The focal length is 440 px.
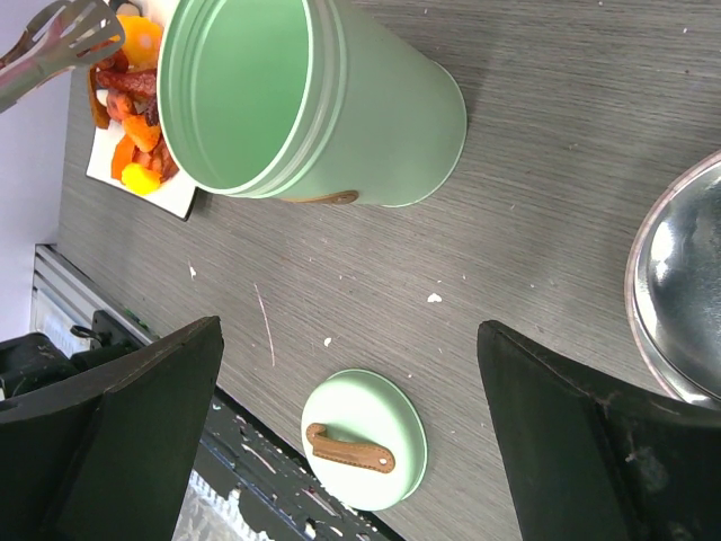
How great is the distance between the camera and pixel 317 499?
0.40 metres

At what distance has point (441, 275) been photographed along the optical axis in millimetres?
310

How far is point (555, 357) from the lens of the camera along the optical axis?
0.11m

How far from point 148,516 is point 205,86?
21.2cm

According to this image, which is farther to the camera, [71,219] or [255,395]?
[71,219]

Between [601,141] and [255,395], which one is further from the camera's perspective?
[255,395]

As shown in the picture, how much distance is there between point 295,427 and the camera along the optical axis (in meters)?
0.41

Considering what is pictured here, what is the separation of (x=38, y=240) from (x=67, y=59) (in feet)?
1.48

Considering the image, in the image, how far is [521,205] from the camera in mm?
275

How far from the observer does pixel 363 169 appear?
8.71 inches

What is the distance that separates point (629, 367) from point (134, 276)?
0.52m

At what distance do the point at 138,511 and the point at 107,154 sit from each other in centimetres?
52.1

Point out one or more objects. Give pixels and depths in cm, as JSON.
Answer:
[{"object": "worktop", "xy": [563, 225], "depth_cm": 26.2}, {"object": "open green lunch box", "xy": [383, 125], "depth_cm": 20.8}]

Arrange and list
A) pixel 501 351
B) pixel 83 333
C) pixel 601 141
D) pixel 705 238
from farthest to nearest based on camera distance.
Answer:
pixel 83 333
pixel 601 141
pixel 705 238
pixel 501 351

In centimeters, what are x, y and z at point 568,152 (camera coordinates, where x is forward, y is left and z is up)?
(25.7, -12.5, 7.2)

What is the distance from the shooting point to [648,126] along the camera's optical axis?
0.23 meters

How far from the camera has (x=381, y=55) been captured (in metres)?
0.20

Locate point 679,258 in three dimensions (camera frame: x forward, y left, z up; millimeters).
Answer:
(227, -169, 9)
